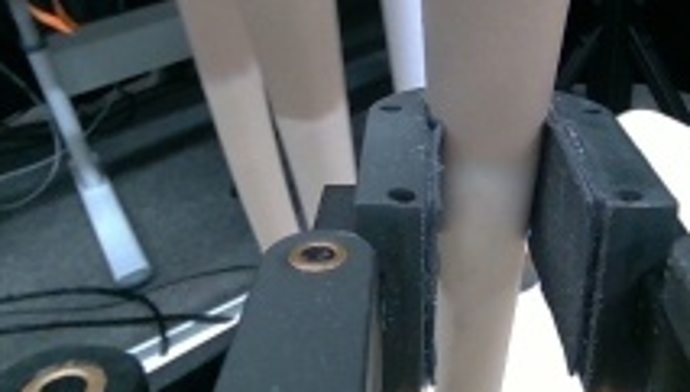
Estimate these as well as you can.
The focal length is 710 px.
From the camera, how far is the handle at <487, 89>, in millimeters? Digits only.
89
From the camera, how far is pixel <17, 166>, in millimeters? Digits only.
1897
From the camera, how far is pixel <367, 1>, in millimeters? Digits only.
1405
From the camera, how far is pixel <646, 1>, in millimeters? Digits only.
1497
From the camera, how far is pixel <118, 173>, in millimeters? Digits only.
1818
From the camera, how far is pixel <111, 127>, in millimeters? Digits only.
1993
